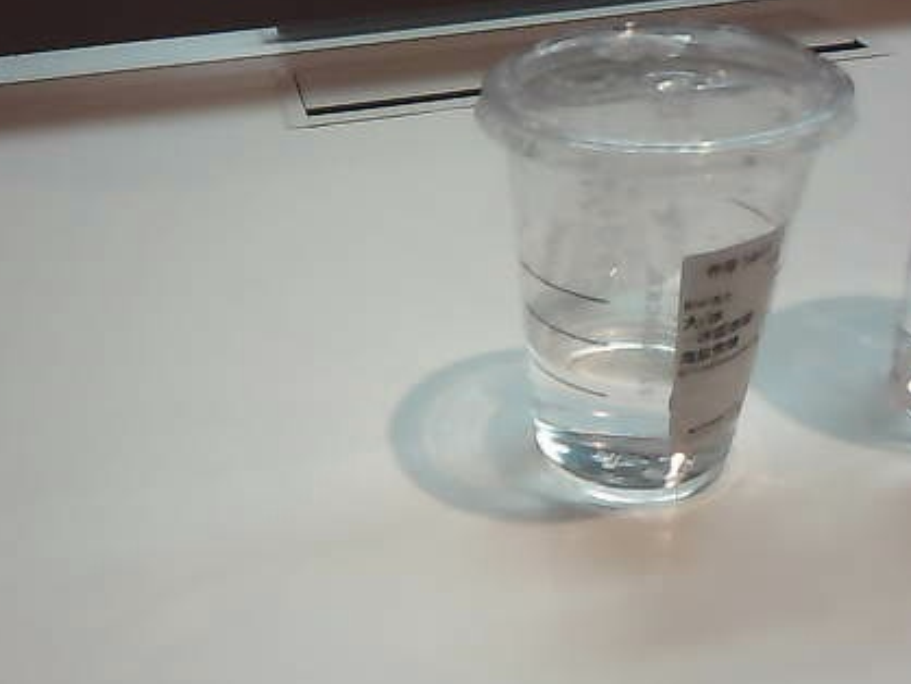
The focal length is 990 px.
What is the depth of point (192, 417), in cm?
36.5
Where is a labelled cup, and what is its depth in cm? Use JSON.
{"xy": [659, 258], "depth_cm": 25.2}
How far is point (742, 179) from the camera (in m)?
0.237
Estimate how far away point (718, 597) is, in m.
0.281
